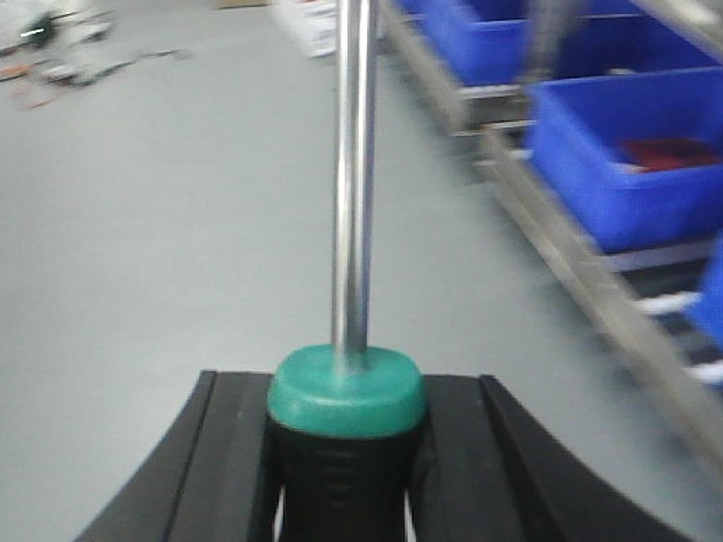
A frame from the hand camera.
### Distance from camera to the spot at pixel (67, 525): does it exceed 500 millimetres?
Yes

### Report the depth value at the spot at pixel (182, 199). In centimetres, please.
201.1 centimetres

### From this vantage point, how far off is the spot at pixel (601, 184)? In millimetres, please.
1179 millimetres

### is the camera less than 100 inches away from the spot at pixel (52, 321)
Yes

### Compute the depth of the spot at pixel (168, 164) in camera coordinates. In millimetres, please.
2145 millimetres

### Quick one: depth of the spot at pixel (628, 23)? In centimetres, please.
170.1 centimetres

